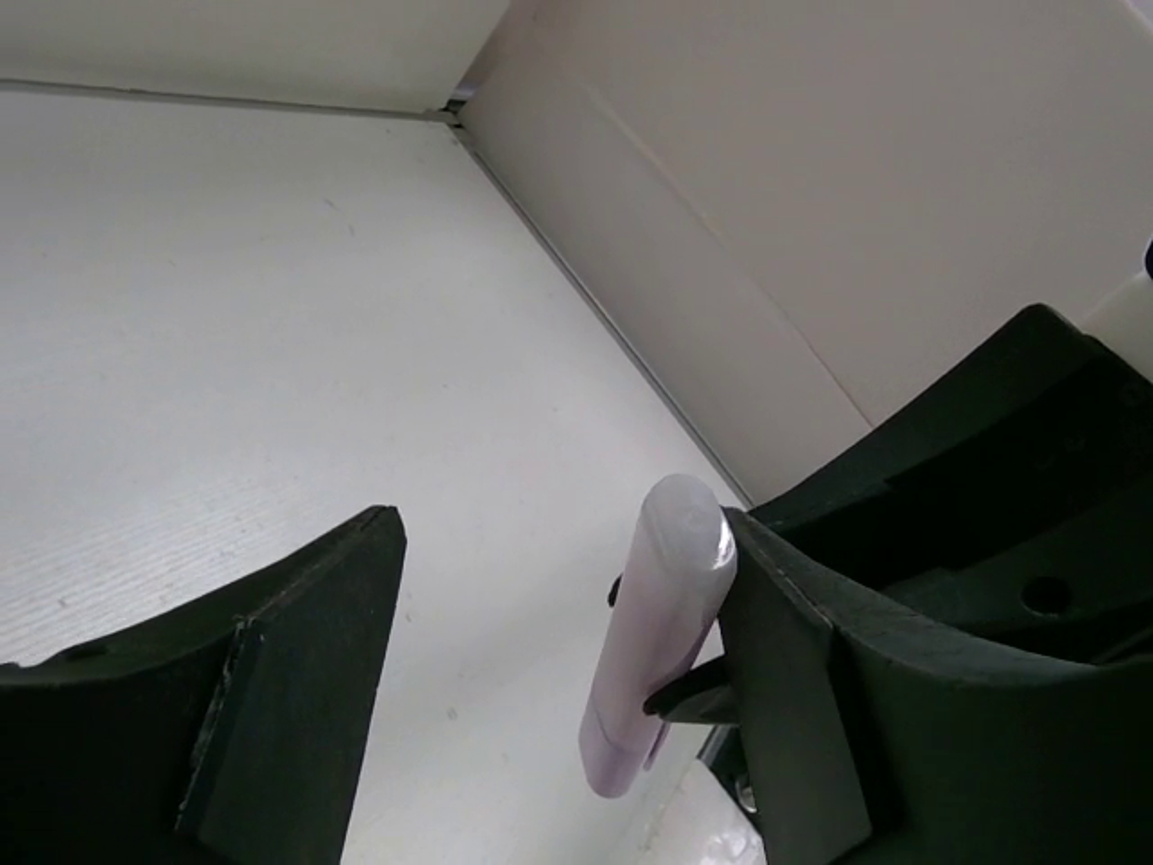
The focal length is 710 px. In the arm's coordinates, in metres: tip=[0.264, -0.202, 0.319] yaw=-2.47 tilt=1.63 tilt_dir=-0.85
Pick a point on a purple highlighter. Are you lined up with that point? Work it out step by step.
Purple highlighter: pixel (678, 575)
Going straight down, the gripper lands at: (178, 841)
Gap right in the image ~ 0.008 m
Gap up in the image ~ -0.025 m, ignoring height (the point only appears above the landing spot because of the viewpoint)
Image right, in the arm's axes = (cos(yaw), sin(yaw)) = (cos(-2.47), sin(-2.47)) = (-0.783, -0.622)
Image up, in the arm's axes = (-sin(yaw), cos(yaw)) = (0.622, -0.783)
Move = gap right * image right + gap up * image up = 0.008 * (-0.783, -0.622) + (-0.025) * (0.622, -0.783) = (-0.022, 0.015) m
New position = tip + move = (0.264, -0.202) + (-0.022, 0.015) = (0.242, -0.187) m
Length of the move = sqrt((-0.022)**2 + 0.015**2) = 0.027 m
Lined up (within 0.02 m)? 0.027 >= 0.02, so no
